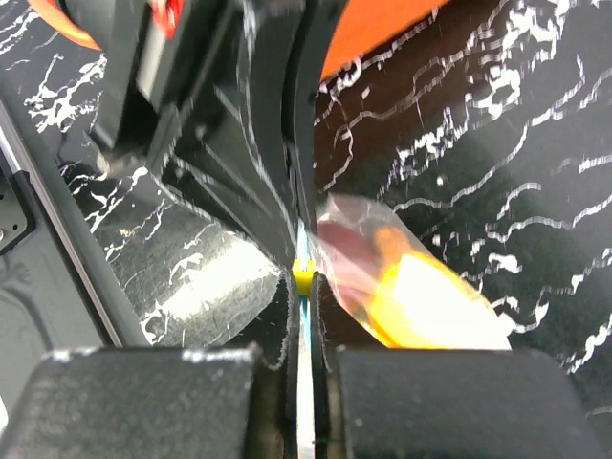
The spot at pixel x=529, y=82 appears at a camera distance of 30.2 cm.
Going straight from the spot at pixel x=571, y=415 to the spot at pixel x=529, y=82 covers 34.4 cm.
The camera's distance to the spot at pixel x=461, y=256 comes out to 29.3 cm.
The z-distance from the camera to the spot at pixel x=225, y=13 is 9.8 cm.
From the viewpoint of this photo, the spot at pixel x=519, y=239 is 28.6 cm away.
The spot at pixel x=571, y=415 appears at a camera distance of 3.0 cm.
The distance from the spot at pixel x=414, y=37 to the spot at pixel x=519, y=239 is 19.6 cm.
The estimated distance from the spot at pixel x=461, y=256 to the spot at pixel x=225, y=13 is 25.3 cm.
